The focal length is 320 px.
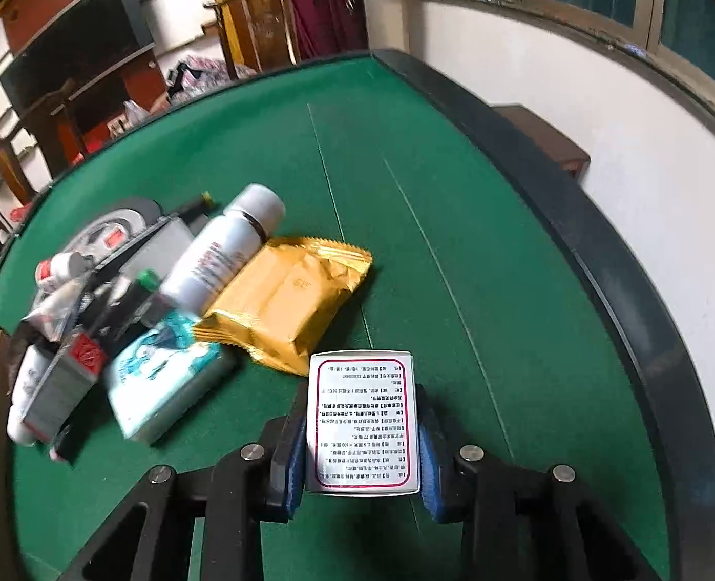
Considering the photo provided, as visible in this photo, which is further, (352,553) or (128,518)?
(352,553)

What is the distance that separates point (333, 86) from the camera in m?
0.351

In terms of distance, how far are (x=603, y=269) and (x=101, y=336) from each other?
0.292 meters

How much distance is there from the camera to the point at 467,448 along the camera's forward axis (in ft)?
0.243

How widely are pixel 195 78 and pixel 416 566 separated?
6.277 ft

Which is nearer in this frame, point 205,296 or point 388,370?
point 388,370

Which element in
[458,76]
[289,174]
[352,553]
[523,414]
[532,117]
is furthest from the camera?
[458,76]

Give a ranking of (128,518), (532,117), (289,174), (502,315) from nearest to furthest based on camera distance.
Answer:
1. (128,518)
2. (502,315)
3. (289,174)
4. (532,117)

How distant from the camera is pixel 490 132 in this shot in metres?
0.241

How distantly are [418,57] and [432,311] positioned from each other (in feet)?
6.662

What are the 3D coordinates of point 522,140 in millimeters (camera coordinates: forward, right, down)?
(232, 148, -138)

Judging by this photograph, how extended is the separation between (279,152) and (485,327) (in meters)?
0.226

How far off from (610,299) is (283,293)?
0.176m

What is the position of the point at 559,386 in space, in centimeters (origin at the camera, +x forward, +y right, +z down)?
(12.1, 9.6, 4.4)

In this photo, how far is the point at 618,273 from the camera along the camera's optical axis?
144 millimetres

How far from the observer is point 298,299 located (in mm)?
129

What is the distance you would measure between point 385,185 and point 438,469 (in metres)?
0.188

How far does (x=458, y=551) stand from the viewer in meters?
0.088

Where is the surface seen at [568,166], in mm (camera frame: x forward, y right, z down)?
(714, 614, -372)

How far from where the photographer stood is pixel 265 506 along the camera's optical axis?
6.0cm

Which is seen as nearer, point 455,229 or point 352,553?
point 352,553

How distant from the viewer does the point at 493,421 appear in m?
0.118

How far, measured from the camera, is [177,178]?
266 mm
